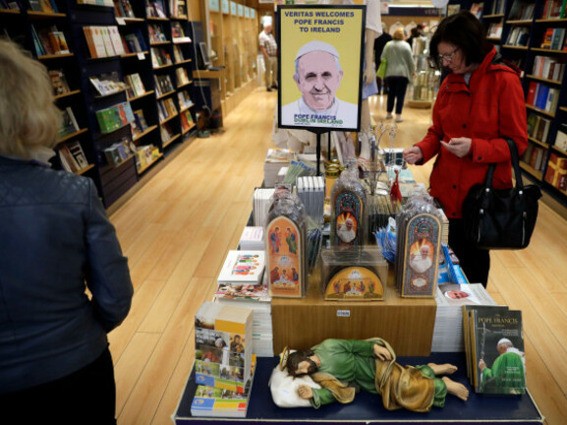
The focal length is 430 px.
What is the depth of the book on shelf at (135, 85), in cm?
531.8
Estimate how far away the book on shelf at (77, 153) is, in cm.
400.8
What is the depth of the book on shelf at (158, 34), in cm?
613.1
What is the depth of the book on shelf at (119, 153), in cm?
450.8
